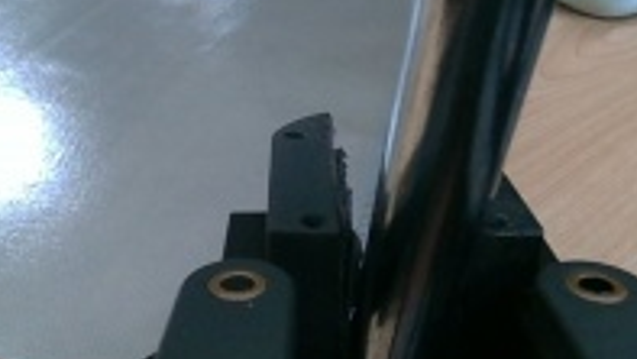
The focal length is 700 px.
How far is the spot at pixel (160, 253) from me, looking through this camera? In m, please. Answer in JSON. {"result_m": 0.201}
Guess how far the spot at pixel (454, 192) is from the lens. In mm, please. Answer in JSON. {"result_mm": 67}
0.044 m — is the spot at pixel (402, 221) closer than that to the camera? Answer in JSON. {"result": false}
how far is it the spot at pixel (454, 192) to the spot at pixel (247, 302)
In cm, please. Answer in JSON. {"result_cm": 2.3}
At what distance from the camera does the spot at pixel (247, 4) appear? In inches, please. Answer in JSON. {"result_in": 12.8}
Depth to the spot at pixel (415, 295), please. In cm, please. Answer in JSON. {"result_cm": 7.4}
